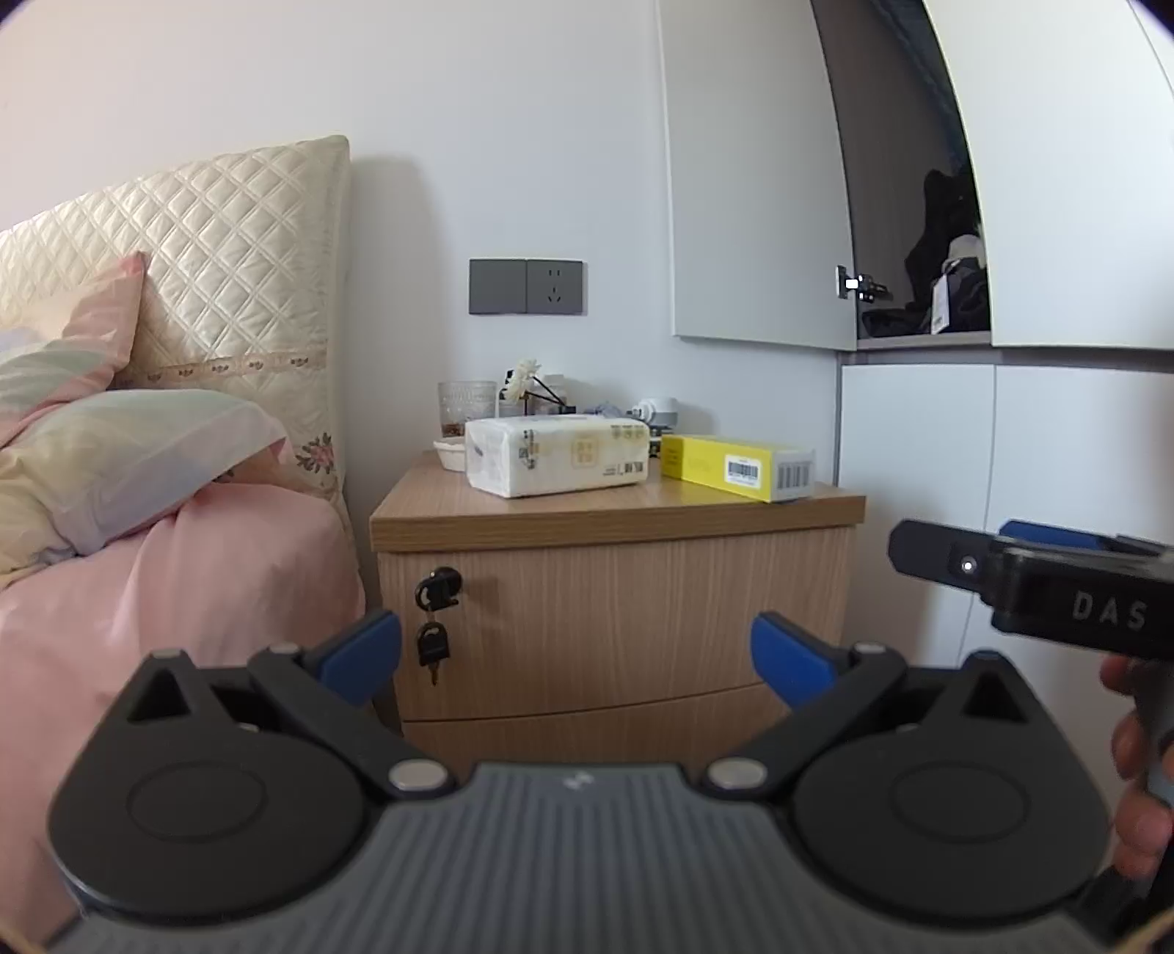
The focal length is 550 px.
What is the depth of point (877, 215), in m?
0.821
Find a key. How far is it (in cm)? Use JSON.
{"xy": [431, 646], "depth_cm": 35.0}
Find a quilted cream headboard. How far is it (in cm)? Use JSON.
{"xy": [243, 294], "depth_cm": 56.7}
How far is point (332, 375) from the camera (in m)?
0.654
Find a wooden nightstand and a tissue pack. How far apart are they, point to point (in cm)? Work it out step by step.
Wooden nightstand: pixel (617, 588), depth ≈ 39.8 cm
Tissue pack: pixel (558, 464), depth ≈ 42.2 cm
Difference in the image plane ≈ 10.2 cm
Depth difference = 42.2 - 39.8 = 2.4 cm
Total distance = √(difference in the image plane² + depth difference²) = √(10.2² + 2.4²) = 10.5 cm
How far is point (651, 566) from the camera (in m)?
0.400
